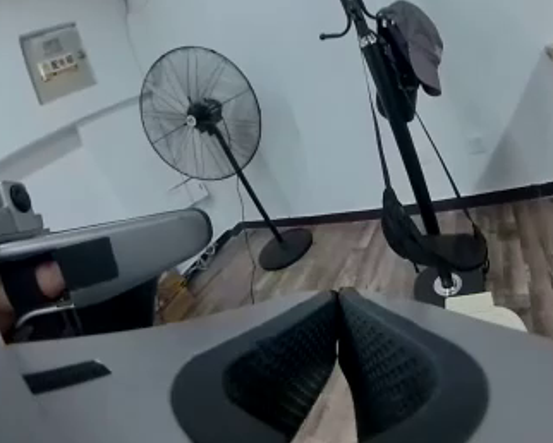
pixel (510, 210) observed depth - 1061 mm
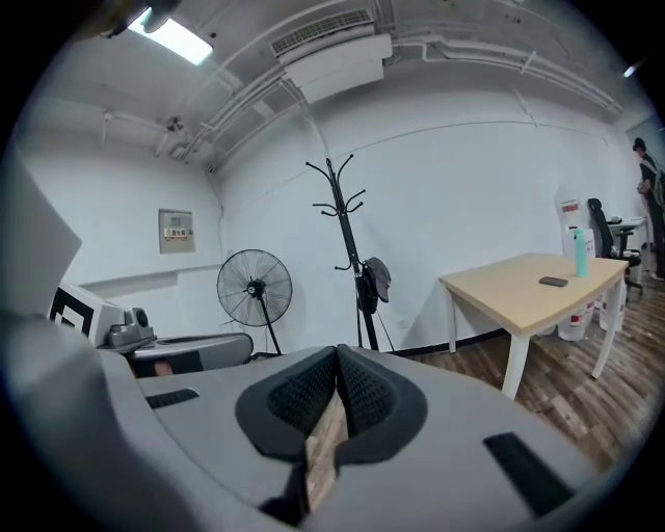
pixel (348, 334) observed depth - 1719 mm
